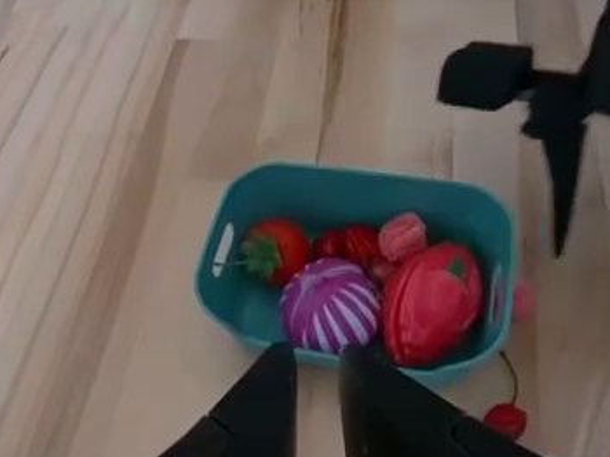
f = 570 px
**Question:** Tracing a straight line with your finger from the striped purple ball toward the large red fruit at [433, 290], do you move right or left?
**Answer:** right

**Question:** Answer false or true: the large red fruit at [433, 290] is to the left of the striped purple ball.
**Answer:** false

